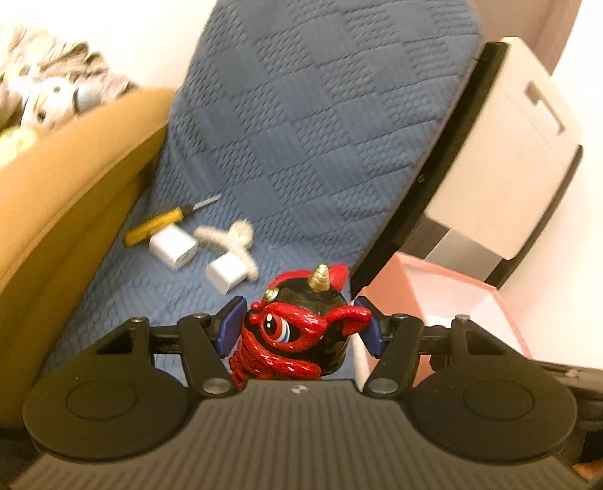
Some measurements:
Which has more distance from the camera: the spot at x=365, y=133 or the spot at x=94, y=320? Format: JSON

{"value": "spot at x=365, y=133"}

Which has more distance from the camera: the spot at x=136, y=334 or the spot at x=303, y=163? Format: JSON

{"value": "spot at x=303, y=163"}

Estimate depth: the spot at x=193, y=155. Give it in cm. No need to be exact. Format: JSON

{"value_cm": 38}

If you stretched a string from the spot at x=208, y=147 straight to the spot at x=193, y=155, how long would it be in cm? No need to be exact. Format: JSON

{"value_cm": 3}

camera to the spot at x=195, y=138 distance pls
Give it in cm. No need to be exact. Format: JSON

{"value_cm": 37}

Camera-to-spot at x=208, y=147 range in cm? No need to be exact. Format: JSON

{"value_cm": 38}

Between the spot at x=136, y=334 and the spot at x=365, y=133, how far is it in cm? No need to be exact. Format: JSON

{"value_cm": 39}

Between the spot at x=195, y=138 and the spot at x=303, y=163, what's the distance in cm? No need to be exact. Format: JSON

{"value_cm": 17}

